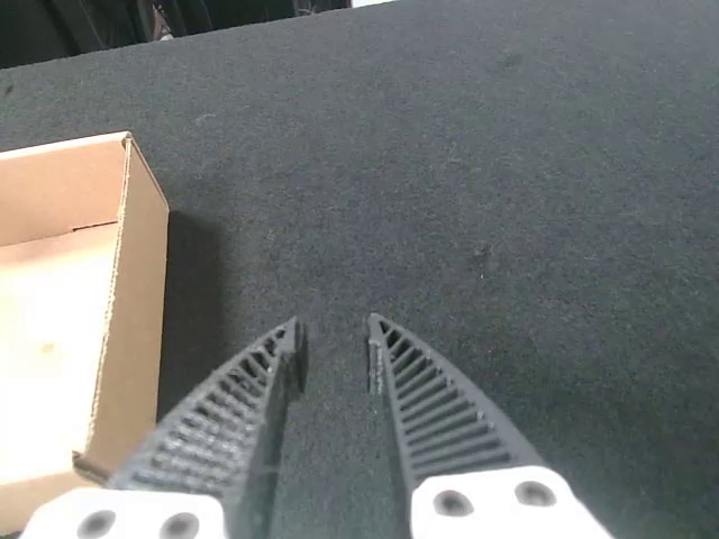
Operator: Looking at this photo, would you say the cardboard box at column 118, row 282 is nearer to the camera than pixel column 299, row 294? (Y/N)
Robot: Y.
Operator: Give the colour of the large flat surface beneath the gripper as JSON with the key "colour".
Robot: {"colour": "black"}
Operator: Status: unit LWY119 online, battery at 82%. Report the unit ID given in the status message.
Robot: LWY119
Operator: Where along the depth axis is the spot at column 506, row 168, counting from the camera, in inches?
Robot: 10.8 inches.
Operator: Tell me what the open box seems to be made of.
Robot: It seems to be made of cardboard.
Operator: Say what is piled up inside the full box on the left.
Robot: The box on the left isn't full; the part of its inside that can be seen looks empty.
